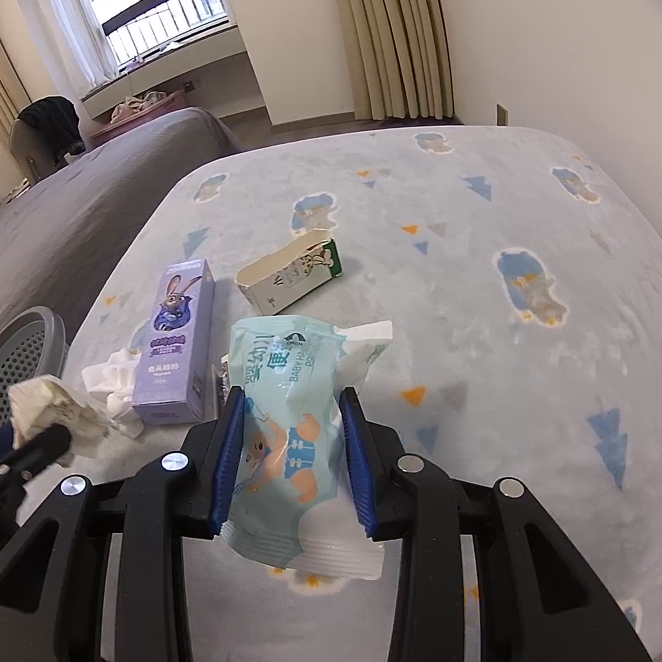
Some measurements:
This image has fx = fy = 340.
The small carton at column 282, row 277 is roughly 4 cm across.
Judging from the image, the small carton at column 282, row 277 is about 8 cm long.
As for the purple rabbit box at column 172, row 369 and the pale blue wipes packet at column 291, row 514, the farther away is the purple rabbit box.
